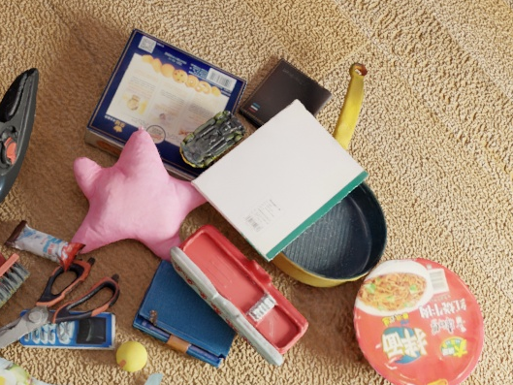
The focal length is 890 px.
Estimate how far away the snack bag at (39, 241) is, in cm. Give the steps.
Edges: (12, 232), (74, 257)
Real span across the line of sight ≈ 8.9 cm
Span in pixels = √((74 − 12)² + (257 − 232)²) = 67 px
Depth = focal length × real span ÷ span in pixels = 890 × 8.9 ÷ 67 = 118.2 cm
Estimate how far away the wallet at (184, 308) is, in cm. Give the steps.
Edges: (146, 291), (234, 338)
Real span across the line of sight ≈ 13.3 cm
Span in pixels = √((234 − 146)² + (338 − 291)²) = 100 px
Depth = focal length × real span ÷ span in pixels = 890 × 13.3 ÷ 100 = 118.4 cm
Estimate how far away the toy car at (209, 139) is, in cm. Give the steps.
Edges: (184, 160), (239, 120)
Real span across the line of sight ≈ 9.2 cm
Span in pixels = √((239 − 184)² + (160 − 120)²) = 68 px
Depth = focal length × real span ÷ span in pixels = 890 × 9.2 ÷ 68 = 120.4 cm
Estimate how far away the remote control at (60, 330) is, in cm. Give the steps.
Edges: (20, 338), (114, 338)
Real span across the line of sight ≈ 12.2 cm
Span in pixels = 114 − 20 = 94 px
Depth = focal length × real span ÷ span in pixels = 890 × 12.2 ÷ 94 = 115.5 cm
